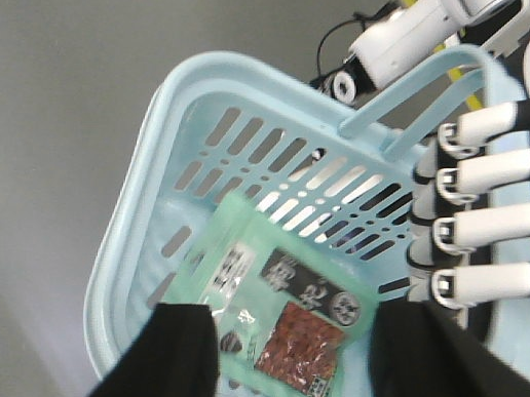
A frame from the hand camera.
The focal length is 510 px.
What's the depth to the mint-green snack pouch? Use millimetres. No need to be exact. 435 mm
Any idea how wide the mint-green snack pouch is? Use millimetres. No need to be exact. 170 mm
